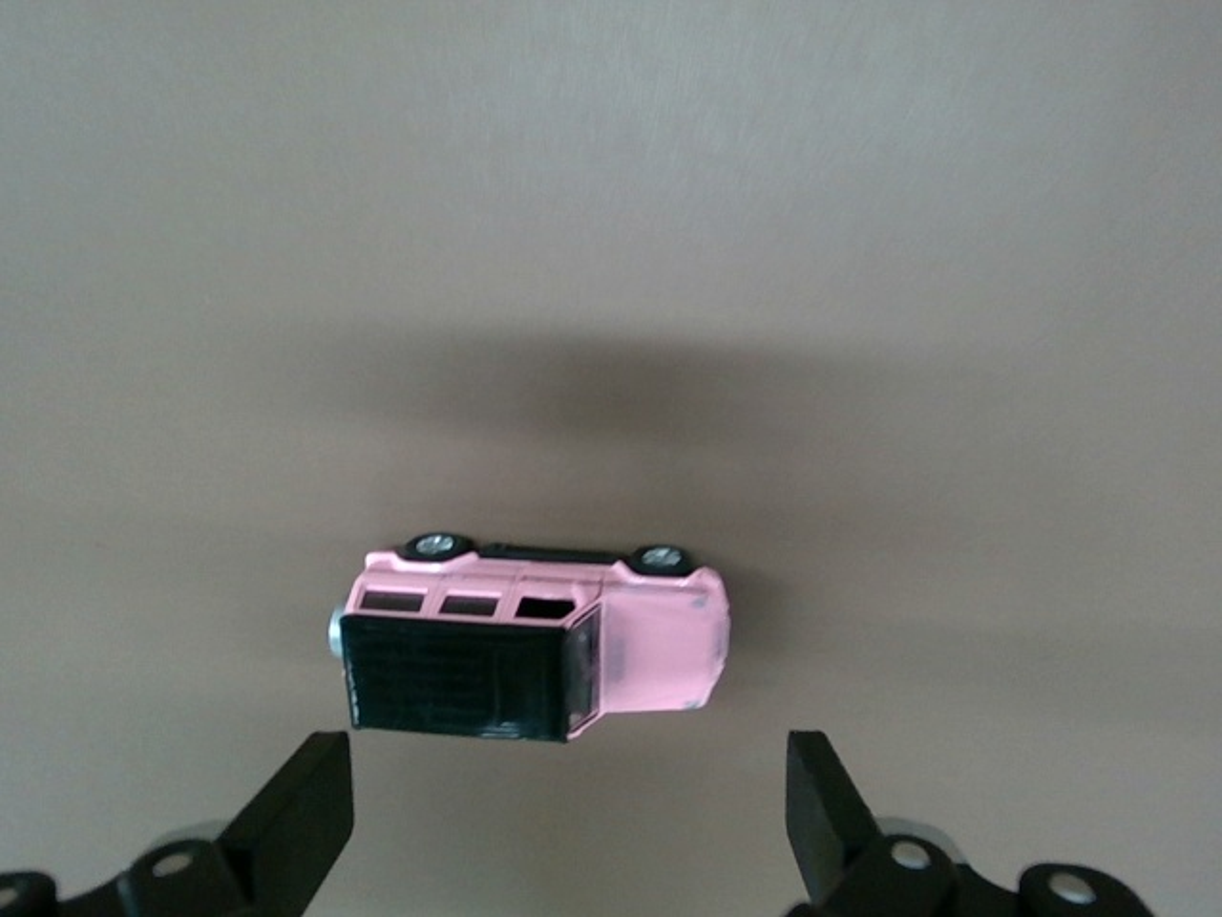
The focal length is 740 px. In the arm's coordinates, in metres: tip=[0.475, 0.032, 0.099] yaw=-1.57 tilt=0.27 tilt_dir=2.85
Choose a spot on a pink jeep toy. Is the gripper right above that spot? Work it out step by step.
Pink jeep toy: pixel (499, 640)
Going straight down, the gripper lands at: (611, 537)
Gap right in the picture ≈ -0.030 m
Gap up in the picture ≈ -0.012 m
Picture right, in the arm's axes = (cos(yaw), sin(yaw)) = (cos(-1.57), sin(-1.57)) = (0.001, -1.000)
Picture up, in the arm's axes = (-sin(yaw), cos(yaw)) = (1.000, 0.001)
Move = gap right × picture right + gap up × picture up = -0.030 × (0.001, -1.000) + (-0.012) × (1.000, 0.001) = (-0.012, 0.030) m
Goal = tip + move = (0.475, 0.032) + (-0.012, 0.030) = (0.463, 0.062) m
Distance to move = √((-0.012)² + 0.030²) = 0.032 m
Lined up (within 0.02 m)? 0.032 ≥ 0.02, so no
